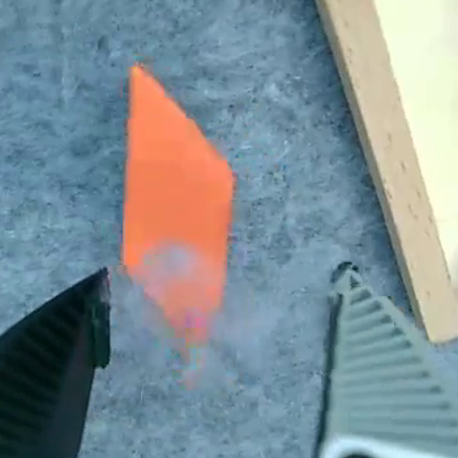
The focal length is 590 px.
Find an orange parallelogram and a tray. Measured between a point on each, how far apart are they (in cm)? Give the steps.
Orange parallelogram: pixel (176, 210), depth ≈ 14.0 cm
Tray: pixel (373, 98), depth ≈ 12.8 cm
Gap across the image ≈ 4.8 cm
Depth gap = 14.0 - 12.8 = 1.2 cm
Total distance = √(gap across the image² + depth gap²) = √(4.8² + 1.2²) = 4.9 cm
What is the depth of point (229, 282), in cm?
15.4
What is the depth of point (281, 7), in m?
0.129
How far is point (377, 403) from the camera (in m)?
0.085
